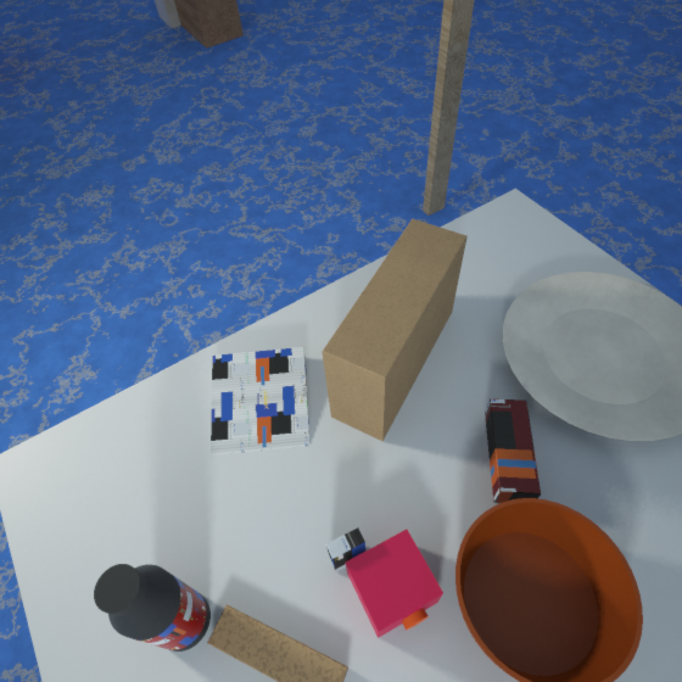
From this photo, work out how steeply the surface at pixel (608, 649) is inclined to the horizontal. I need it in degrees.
78
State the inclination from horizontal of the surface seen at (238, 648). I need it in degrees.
0
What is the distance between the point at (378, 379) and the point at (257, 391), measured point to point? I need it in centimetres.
18
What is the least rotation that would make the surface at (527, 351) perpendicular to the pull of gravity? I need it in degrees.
16
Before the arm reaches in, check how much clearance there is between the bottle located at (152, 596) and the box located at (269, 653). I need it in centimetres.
1
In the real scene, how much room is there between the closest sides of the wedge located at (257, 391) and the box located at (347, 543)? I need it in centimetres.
11
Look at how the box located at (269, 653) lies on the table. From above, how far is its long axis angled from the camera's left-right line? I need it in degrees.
24
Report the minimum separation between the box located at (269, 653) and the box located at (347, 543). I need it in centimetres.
6
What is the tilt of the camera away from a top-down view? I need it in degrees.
36
